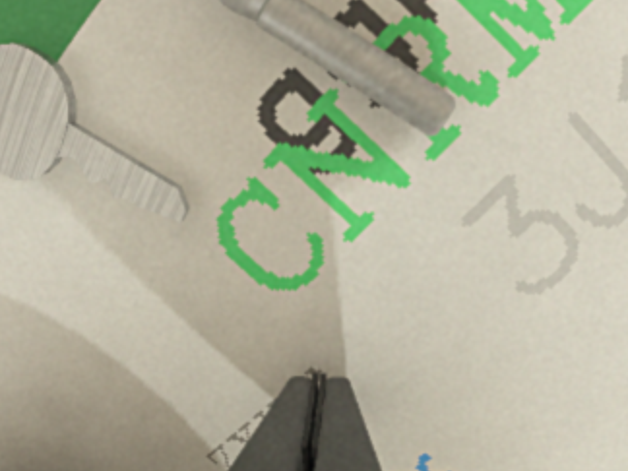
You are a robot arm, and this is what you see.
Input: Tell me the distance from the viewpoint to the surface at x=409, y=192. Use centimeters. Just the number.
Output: 9.9
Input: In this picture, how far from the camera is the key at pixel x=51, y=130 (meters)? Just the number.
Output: 0.102
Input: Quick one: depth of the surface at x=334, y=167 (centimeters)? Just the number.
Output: 10.0
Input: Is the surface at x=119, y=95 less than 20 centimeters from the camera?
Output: yep
